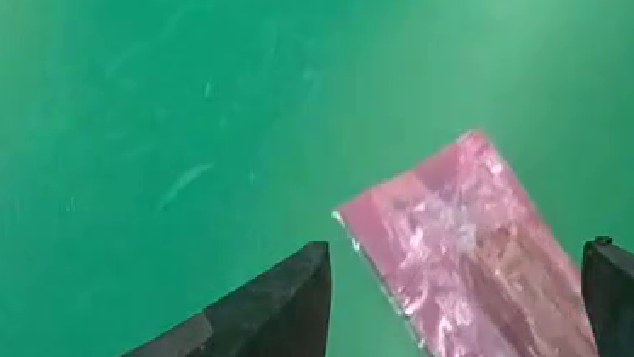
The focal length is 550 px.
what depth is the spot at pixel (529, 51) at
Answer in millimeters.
229mm or so.
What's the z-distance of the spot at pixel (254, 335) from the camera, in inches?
It's 2.8in away.
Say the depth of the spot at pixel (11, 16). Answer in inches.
8.7in from the camera.
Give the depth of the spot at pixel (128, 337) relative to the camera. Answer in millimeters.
That's 171mm.
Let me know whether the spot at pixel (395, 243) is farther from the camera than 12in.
No.
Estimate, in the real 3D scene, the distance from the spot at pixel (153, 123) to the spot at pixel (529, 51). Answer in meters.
~0.155m
